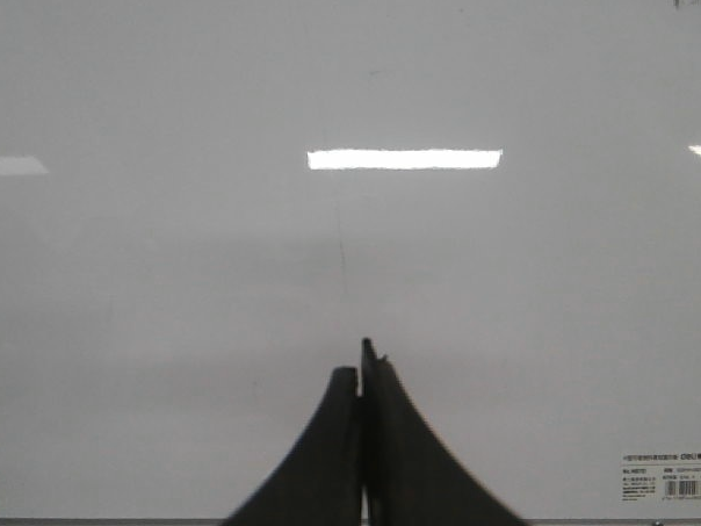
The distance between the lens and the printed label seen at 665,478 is 13.2 in.
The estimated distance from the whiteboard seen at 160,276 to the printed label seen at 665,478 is 12.3 in.
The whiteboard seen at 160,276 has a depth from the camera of 12.7 in.
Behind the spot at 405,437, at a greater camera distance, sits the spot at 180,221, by 9.2 in.
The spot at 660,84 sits 11.9 in from the camera.
